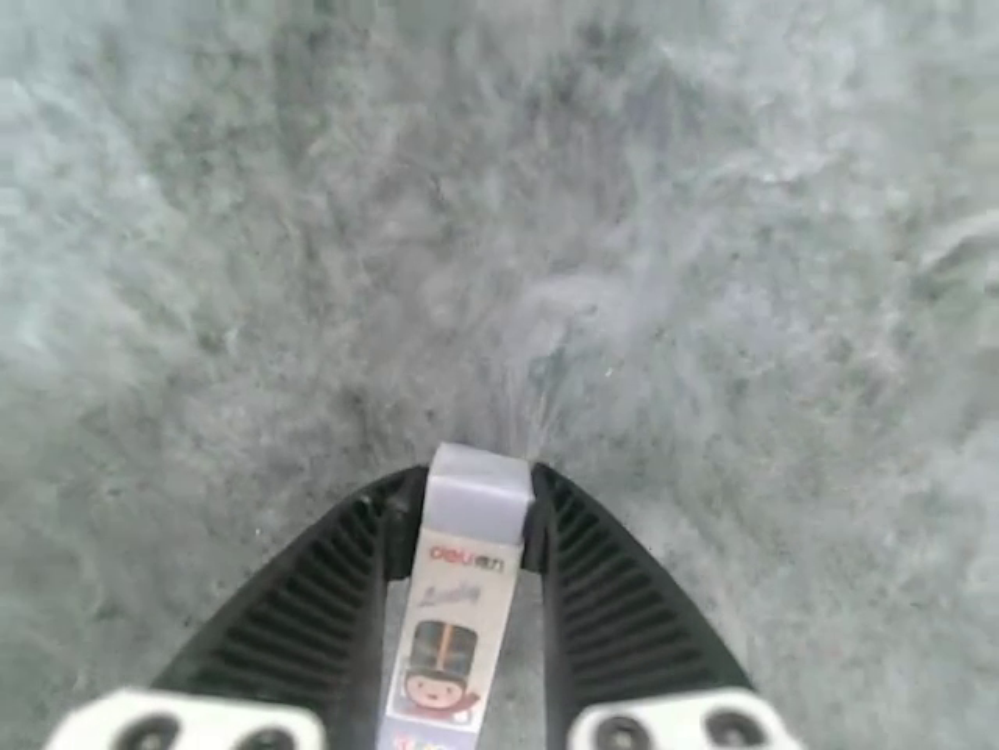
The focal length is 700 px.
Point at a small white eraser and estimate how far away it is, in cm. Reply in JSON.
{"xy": [464, 569], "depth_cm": 12.2}
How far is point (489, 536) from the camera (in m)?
0.122
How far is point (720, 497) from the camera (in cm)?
15.5
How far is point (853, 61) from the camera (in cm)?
13.3
